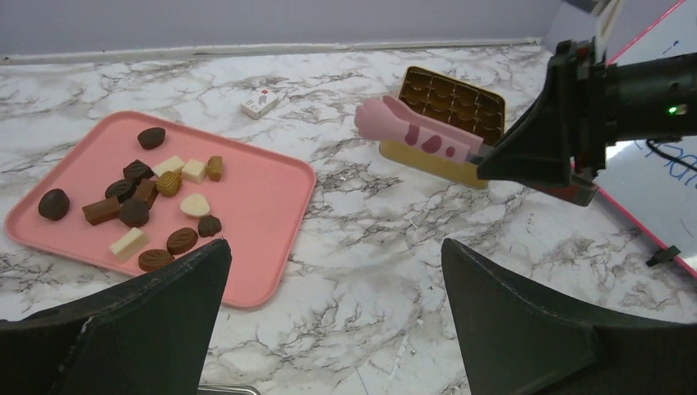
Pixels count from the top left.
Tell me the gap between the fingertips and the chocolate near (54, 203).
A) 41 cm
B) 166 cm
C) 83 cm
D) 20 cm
A) 41 cm
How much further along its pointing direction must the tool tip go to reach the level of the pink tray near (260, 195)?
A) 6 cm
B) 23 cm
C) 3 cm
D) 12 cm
B) 23 cm
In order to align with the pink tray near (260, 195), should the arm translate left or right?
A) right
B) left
B) left
